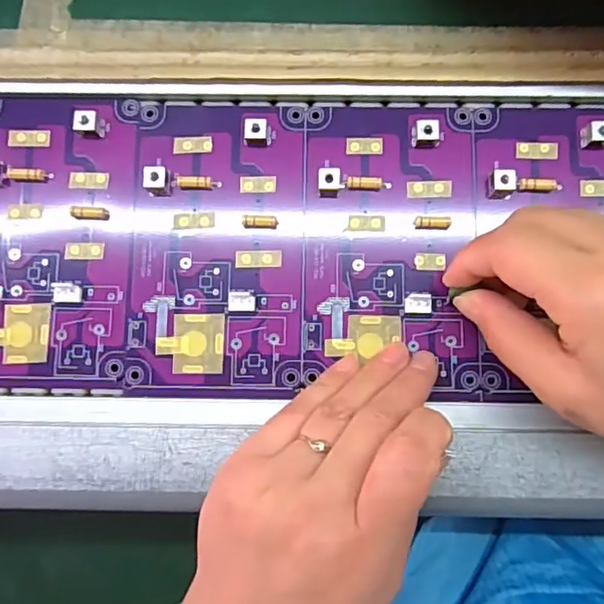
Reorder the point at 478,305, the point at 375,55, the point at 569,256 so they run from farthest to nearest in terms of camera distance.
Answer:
the point at 375,55, the point at 478,305, the point at 569,256

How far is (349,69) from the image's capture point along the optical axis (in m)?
0.26

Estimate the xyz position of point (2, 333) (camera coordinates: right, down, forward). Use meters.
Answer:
(-0.142, 0.014, 0.271)

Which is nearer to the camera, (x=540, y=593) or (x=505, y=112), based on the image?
(x=505, y=112)

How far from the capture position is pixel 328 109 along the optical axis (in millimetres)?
275

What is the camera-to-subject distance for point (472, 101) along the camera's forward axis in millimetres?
277

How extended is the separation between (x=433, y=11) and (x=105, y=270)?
20.5 cm

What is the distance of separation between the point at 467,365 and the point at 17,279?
0.719 feet

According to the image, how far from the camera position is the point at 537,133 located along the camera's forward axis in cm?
27.0

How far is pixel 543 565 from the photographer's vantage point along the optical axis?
1.219 ft

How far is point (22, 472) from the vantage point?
255mm

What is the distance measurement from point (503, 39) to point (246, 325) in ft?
0.61

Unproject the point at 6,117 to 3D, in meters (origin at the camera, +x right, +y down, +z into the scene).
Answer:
(-0.149, -0.094, 0.281)

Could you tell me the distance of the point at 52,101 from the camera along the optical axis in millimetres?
276

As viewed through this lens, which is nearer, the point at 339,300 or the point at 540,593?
the point at 339,300

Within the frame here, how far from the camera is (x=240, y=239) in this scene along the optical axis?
26.9cm

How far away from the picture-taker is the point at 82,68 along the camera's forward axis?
26.7 cm

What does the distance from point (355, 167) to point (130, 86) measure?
0.12 metres

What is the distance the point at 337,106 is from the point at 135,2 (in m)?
0.11

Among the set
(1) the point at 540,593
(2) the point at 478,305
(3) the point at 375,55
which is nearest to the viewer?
(2) the point at 478,305

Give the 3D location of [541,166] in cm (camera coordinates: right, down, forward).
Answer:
(11.8, -6.7, 26.9)

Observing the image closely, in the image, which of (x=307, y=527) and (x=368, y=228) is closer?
(x=307, y=527)

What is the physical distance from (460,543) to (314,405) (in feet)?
0.73
